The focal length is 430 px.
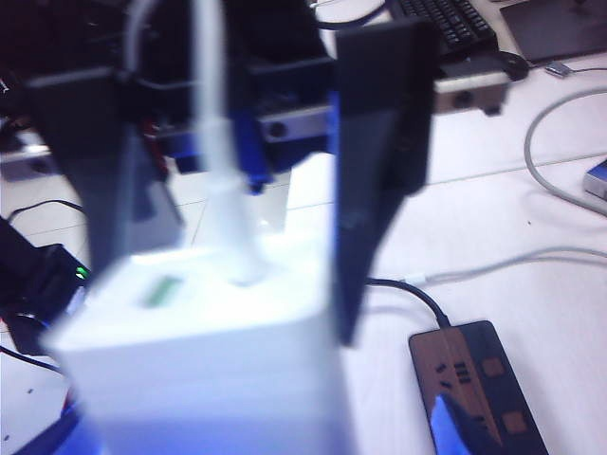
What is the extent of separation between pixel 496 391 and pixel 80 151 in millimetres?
314

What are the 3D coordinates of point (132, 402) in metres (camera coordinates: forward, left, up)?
(0.075, 0.030, -0.030)

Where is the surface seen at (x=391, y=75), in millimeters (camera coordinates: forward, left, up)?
(113, -21, 39)

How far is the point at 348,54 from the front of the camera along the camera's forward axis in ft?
0.363

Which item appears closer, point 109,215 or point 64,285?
point 109,215

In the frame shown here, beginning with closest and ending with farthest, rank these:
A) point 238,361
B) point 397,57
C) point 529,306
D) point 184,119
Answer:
point 238,361 → point 397,57 → point 184,119 → point 529,306

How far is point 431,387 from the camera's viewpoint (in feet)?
1.089

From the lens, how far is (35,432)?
450mm

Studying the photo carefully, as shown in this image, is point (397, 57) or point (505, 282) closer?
point (397, 57)

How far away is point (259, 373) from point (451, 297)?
0.385 m

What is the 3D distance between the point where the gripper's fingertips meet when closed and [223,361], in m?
0.030

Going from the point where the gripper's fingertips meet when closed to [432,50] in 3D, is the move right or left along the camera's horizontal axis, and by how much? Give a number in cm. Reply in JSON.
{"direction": "right", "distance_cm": 4.2}

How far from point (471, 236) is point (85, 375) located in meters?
0.452

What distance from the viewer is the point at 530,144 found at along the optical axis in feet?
1.792

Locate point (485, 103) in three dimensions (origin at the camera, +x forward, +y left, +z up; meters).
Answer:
(0.140, -0.057, 0.040)

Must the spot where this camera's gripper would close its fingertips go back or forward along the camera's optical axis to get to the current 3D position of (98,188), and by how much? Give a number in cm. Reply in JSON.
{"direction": "forward", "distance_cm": 2.3}

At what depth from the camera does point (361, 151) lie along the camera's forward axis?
110 millimetres

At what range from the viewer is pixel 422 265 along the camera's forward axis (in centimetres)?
46.0

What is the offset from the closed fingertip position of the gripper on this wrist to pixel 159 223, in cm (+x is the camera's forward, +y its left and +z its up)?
(3.8, 3.7, 3.8)

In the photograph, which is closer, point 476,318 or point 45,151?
point 45,151

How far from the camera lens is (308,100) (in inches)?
5.59

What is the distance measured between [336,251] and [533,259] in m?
0.398

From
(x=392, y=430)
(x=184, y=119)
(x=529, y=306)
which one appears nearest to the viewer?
(x=184, y=119)

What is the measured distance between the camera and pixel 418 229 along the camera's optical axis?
0.498m

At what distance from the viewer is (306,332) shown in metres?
0.068

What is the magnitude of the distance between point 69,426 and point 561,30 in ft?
2.768
